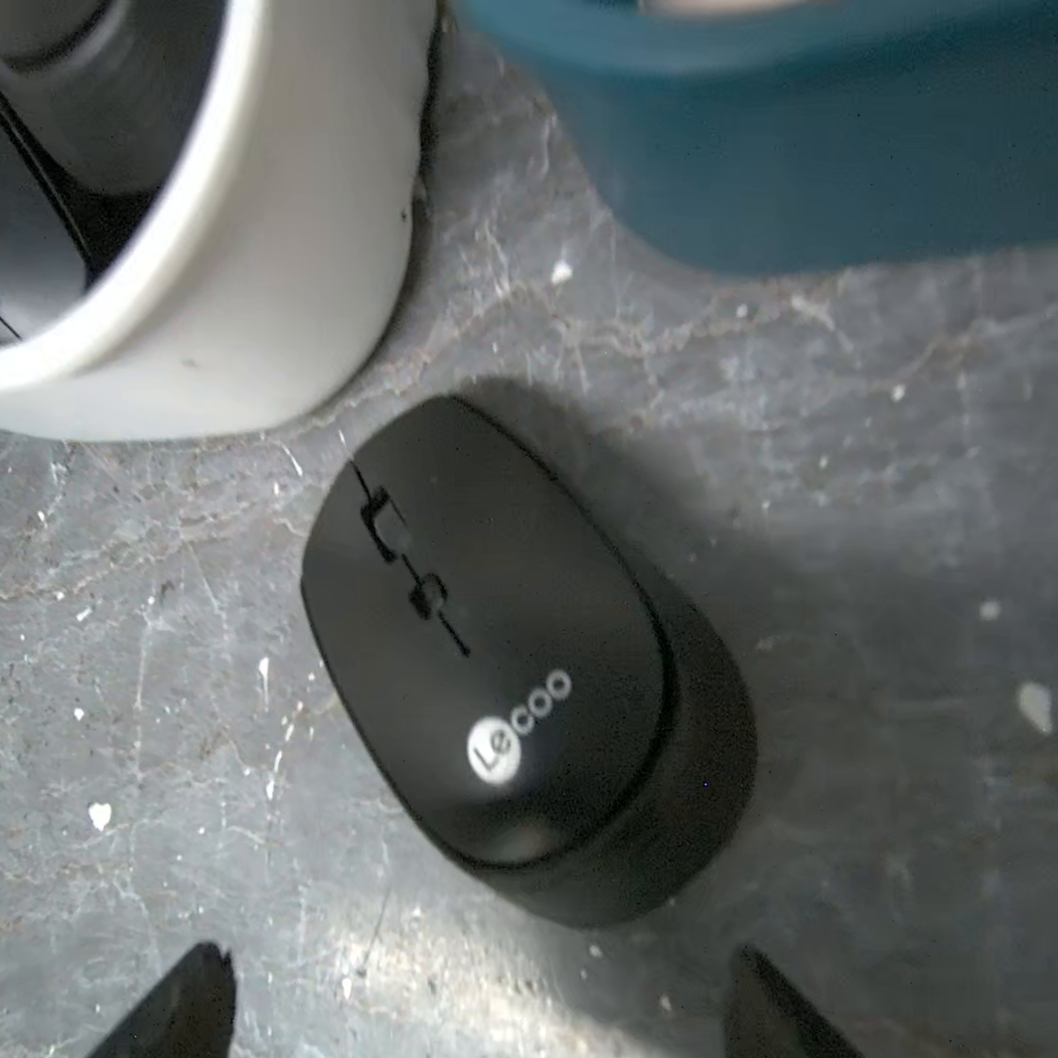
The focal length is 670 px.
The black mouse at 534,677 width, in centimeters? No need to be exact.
5 cm
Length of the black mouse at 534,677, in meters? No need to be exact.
0.09 m
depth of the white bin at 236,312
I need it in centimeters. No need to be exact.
11 cm
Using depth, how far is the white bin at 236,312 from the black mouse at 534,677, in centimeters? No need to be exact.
8 cm
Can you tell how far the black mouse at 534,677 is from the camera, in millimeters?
102 mm
